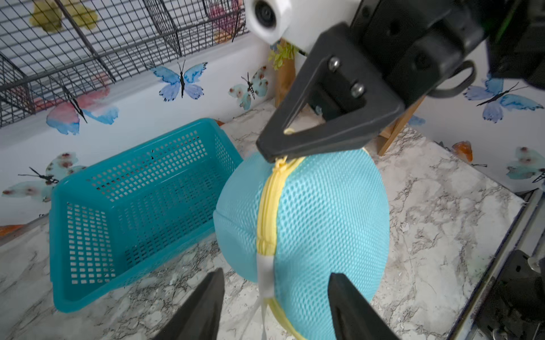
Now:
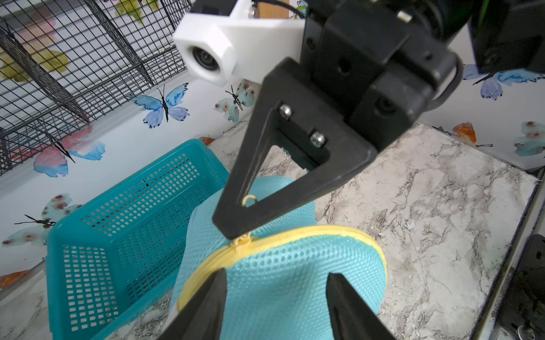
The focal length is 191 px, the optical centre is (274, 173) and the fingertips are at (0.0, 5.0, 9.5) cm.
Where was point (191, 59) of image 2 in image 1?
[252, 14]
